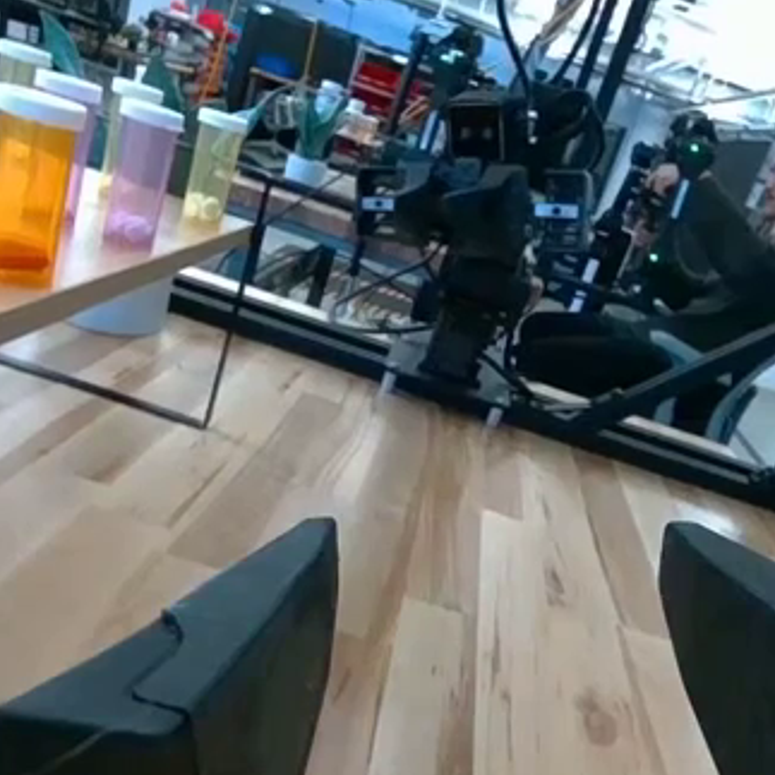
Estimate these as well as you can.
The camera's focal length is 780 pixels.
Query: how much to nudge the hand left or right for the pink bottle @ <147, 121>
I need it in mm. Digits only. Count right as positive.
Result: -144
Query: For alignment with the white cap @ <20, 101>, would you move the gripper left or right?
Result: left
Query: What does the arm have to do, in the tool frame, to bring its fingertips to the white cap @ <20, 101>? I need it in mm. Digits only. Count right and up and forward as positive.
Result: -142, 68, 161
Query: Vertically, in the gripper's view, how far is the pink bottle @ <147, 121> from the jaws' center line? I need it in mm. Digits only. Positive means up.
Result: 65
